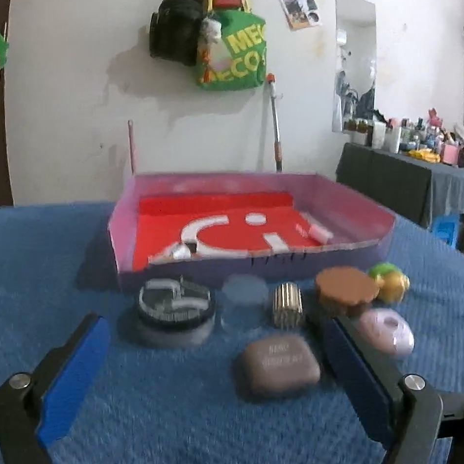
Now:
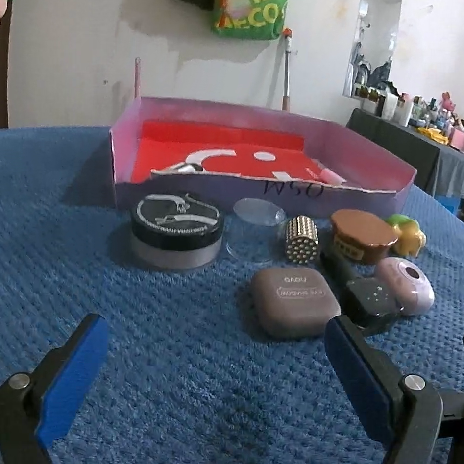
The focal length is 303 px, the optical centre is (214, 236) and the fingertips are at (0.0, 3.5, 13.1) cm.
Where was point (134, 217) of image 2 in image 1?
[137, 303]
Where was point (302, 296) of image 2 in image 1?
[285, 364]
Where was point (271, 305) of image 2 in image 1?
[257, 374]
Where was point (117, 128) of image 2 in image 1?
[115, 213]
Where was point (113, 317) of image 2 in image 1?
[127, 392]
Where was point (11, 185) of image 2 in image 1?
[23, 271]
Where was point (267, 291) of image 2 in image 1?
[254, 363]
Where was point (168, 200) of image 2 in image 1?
[165, 287]
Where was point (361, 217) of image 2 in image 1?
[344, 275]
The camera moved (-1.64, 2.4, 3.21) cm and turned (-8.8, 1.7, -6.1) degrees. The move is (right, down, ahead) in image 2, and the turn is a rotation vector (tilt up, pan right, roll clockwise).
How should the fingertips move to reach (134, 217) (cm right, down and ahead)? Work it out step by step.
In image 1: (137, 303)
Lens distortion: too large to triangulate
Depth ≈ 18.9 cm
Right of the camera = (x − centre x) × depth ÷ focal length = (134 − 214) × 18.9 ÷ 303 = -5.0 cm
Down from the camera = (y − centre y) × depth ÷ focal length = (217 − 236) × 18.9 ÷ 303 = -1.2 cm
Offset = (right, down, depth) − fingertips = (-5.0, -1.2, 18.9) − (0.0, 3.5, 13.1) = (-5.0, -4.7, 5.8) cm
Is that point where the fingertips would close? no
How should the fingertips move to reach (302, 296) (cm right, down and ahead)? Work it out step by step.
In image 1: (285, 364)
Lens distortion: large, but it has little effect on this depth
With the camera's turn undone = (285, 364) rotated by (8.8, -1.7, 6.1) degrees = (261, 317)
Shift in x = 261 − 302 = -41 px
Pixels from centre = 261 − 214 = 47 px
Depth = (focal length × move right − pixels from centre × move ahead) ÷ shift = (303 × (-1.64) − 47 × 3.21) ÷ (-41) = (-496.92 − 150.87) ÷ (-41) = -647.79 ÷ (-41) = 15.8 cm
Right of the camera ≈ 4.8 cm
Down from the camera ≈ 3.3 cm
Offset = (right, down, depth) − fingertips = (4.8, 3.3, 15.8) − (0.0, 3.5, 13.1) = (4.8, -0.2, 2.7) cm
Is that point where the fingertips would close? no
